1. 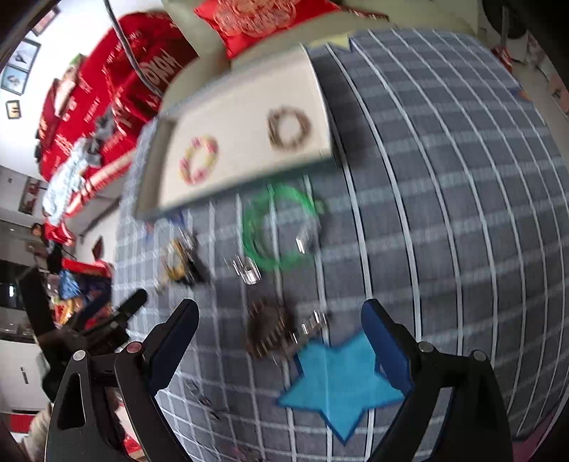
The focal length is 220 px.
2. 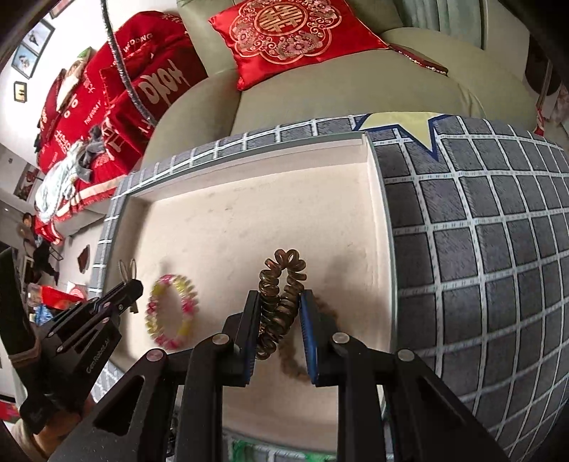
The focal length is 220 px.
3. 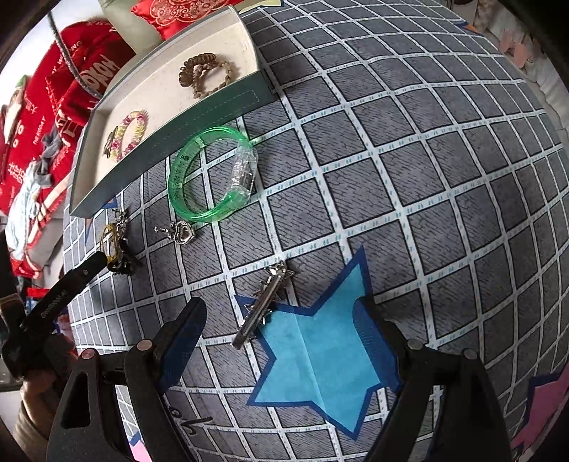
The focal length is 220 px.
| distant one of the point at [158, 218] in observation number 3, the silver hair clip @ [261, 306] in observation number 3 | the point at [158, 218] in observation number 3 |
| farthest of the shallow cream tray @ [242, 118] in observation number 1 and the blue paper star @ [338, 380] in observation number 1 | the shallow cream tray |
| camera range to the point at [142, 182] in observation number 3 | 18.4 centimeters |
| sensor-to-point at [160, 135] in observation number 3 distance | 14.4 centimeters |
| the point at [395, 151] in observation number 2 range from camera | 15.7 centimeters |
